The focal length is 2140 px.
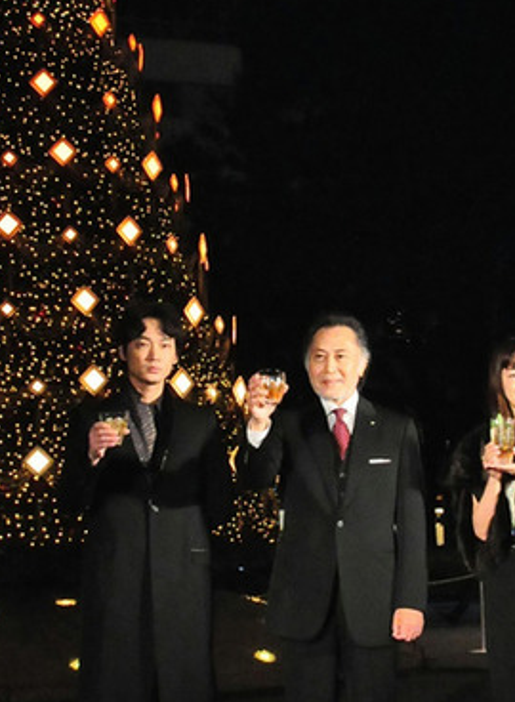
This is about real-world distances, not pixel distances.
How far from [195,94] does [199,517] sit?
58.1 m

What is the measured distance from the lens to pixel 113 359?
15.5 meters

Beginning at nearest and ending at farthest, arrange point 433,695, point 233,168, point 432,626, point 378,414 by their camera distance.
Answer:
1. point 378,414
2. point 433,695
3. point 432,626
4. point 233,168

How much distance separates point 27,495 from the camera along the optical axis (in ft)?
50.1

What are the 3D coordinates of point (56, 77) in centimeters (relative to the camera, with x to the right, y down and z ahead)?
(-148, -202, 1571)

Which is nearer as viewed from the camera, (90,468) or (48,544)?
(90,468)

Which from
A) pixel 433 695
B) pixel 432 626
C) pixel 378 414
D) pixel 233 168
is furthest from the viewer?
pixel 233 168

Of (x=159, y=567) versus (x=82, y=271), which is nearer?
(x=159, y=567)

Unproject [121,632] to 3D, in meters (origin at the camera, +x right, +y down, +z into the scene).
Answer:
(-0.48, 0.99, 7.52)

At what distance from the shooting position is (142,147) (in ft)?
52.2

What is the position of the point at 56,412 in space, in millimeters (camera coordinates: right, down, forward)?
(-1442, 444, 15307)

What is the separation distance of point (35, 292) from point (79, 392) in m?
0.78

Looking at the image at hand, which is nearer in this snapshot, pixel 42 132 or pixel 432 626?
pixel 42 132

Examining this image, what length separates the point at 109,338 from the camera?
15.5 metres

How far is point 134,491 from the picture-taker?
7.59 meters

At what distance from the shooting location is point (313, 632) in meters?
7.34

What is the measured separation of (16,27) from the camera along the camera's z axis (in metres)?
15.8

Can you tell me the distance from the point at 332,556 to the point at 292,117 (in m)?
30.5

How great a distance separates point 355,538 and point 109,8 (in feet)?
31.6

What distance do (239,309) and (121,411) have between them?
1162 inches

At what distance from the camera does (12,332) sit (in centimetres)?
1533

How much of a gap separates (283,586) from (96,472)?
781mm

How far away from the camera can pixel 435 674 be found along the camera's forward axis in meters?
15.5
